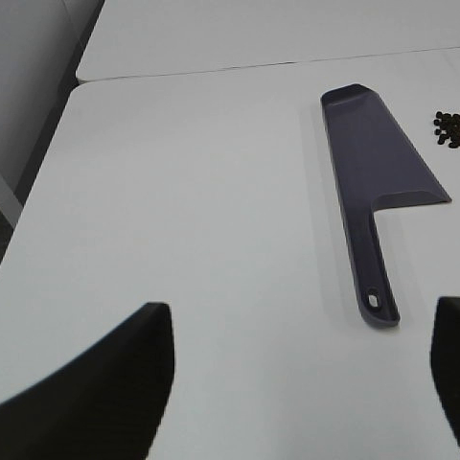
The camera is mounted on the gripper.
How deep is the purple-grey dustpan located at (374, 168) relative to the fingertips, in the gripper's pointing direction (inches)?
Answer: 15.6 inches
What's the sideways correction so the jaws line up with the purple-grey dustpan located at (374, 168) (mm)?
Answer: 87 millimeters to the right
